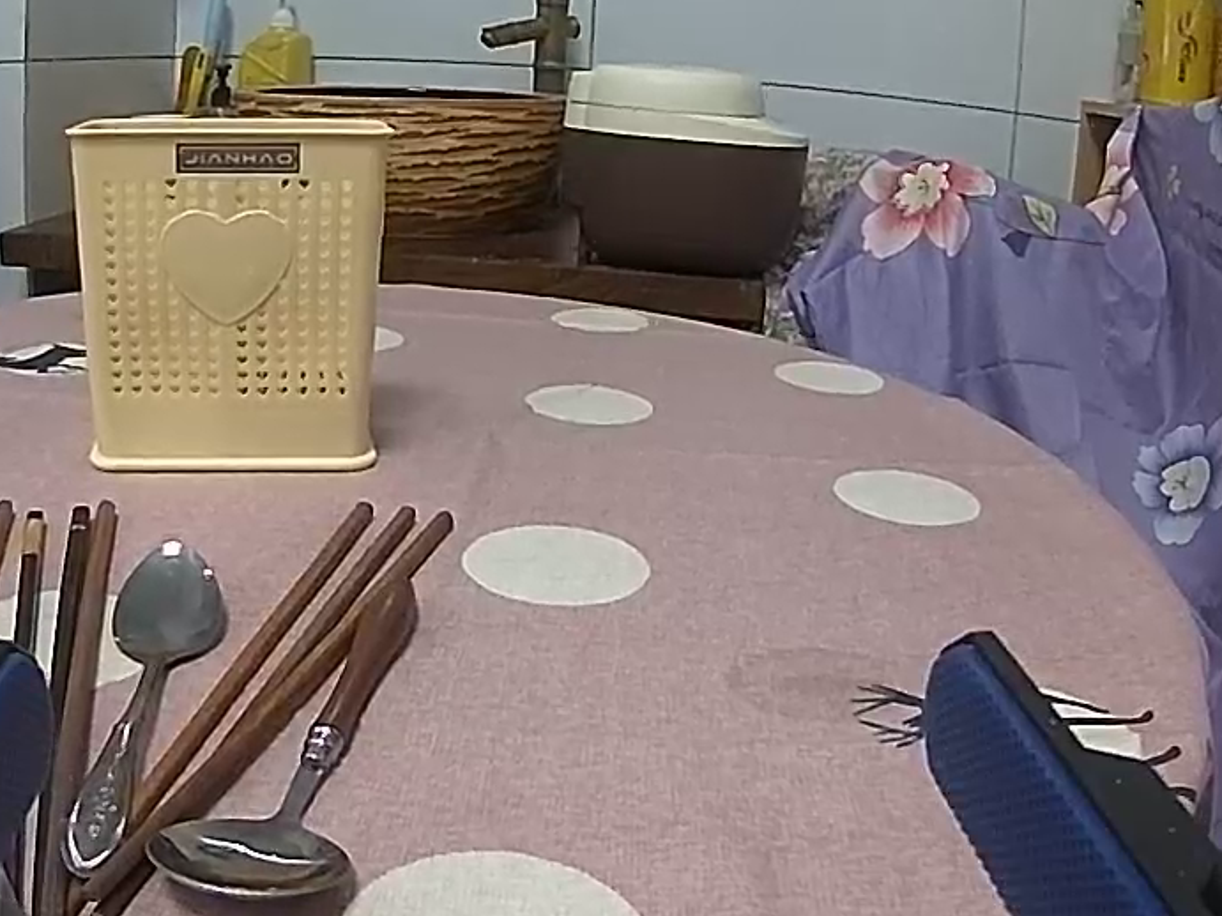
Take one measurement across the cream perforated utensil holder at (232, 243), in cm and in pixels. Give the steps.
Physical size: about 12.9 cm
Edge pixels: (84, 293), (375, 293)
Size in the image = 375 - 84 = 291 px
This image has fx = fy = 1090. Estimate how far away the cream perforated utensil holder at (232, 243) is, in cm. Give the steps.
Distance from the camera = focal length * physical size / size in the image = 1090 * 12.9 / 291 = 48.3 cm
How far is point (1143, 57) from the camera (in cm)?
113.2
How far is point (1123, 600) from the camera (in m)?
0.376
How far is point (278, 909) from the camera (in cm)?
22.4
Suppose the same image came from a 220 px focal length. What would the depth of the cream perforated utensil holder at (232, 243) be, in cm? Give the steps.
Distance from the camera = focal length * physical size / size in the image = 220 * 12.9 / 291 = 9.8 cm
